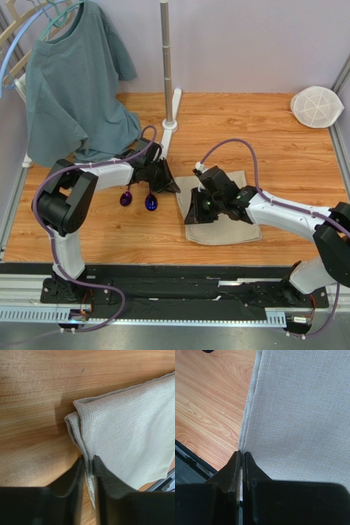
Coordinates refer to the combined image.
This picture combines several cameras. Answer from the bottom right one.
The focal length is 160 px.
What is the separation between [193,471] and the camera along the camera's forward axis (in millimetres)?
296

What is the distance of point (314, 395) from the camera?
0.149 metres

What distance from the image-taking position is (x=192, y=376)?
8.30 inches

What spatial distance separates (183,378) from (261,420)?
143 millimetres

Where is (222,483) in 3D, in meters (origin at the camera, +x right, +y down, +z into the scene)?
(-0.020, 0.023, 0.075)

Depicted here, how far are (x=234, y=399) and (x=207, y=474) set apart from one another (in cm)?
16.8

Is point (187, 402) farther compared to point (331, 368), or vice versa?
point (187, 402)

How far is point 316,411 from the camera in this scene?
0.503ft

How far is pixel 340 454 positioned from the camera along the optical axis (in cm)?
16.1

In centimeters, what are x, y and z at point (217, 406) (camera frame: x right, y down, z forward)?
(-6.3, -4.3, 21.1)

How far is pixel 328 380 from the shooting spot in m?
0.140

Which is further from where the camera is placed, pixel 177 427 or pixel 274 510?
pixel 177 427

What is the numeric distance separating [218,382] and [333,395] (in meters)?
0.133

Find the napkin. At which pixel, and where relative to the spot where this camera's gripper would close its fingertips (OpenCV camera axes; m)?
(325,423), offset (0.078, -0.030, 0.006)

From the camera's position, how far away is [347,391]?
0.455ft

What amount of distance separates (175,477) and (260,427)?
27.2 centimetres

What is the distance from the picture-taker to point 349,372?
13.3cm

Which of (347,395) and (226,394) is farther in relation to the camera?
(226,394)
